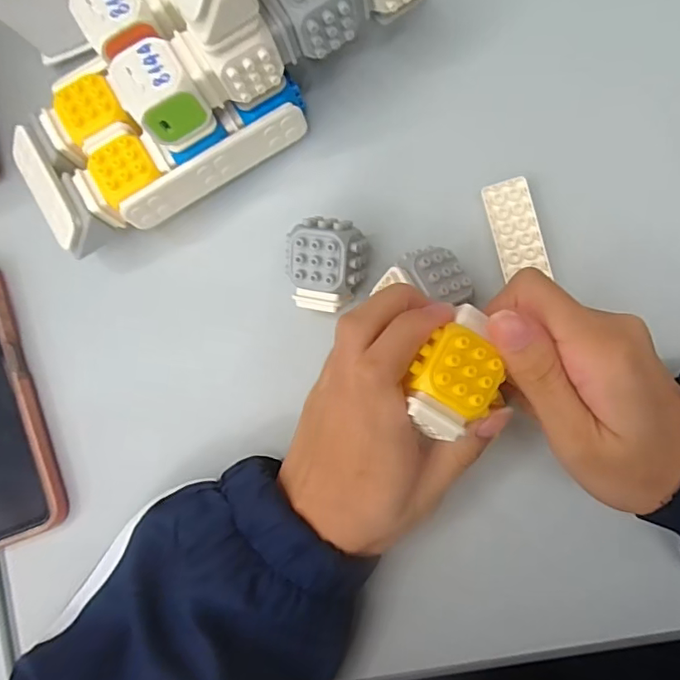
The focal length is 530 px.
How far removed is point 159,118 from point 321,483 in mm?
179

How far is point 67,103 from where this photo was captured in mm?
291

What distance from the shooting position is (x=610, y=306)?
0.830ft

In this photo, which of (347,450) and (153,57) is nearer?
(347,450)

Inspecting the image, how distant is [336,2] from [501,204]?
0.118 m

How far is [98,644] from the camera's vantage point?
0.273m

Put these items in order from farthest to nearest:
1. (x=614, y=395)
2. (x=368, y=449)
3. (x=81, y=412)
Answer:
(x=81, y=412) > (x=368, y=449) > (x=614, y=395)

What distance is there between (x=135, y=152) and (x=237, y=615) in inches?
9.08

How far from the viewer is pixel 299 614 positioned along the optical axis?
23.9 centimetres

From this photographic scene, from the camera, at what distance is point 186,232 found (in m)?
0.323

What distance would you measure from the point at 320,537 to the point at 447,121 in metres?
0.225

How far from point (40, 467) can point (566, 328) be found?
0.980ft

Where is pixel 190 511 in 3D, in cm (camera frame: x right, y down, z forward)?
(-7.3, 8.7, 27.1)

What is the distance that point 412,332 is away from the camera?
0.650 ft

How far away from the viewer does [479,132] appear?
0.283 metres

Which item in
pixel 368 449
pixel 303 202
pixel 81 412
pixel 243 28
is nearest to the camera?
pixel 368 449

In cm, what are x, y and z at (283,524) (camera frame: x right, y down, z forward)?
(-2.5, 8.5, 24.3)

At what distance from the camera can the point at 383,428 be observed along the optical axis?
19.7 centimetres

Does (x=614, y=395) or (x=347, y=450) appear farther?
(x=347, y=450)

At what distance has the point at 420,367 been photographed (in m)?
0.200

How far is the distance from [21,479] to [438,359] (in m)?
0.268

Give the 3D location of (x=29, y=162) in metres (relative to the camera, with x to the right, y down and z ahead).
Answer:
(-0.160, -0.091, 0.296)
